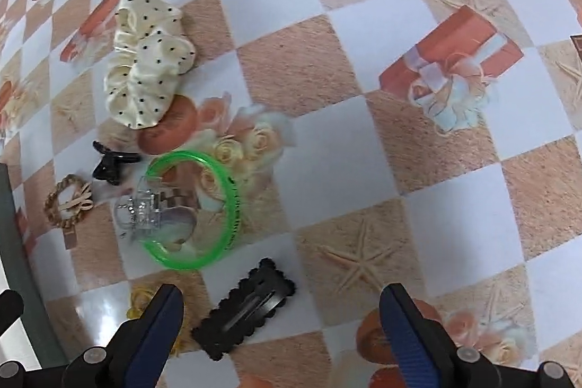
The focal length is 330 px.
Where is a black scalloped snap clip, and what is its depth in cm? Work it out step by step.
Location: (244, 315)
Opposite edges: (227, 295), (259, 328)
Span in the image = sqrt((259 - 227)^2 + (328 - 295)^2) = 46 px
Actual span ≈ 2.9 cm
Distance from the camera = focal length * actual span / span in the image = 330 * 2.9 / 46 = 20.8 cm
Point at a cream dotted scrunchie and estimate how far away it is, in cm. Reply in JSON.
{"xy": [145, 71], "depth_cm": 18.1}
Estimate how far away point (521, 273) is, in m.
0.15
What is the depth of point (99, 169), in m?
0.21
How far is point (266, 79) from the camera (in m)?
0.20
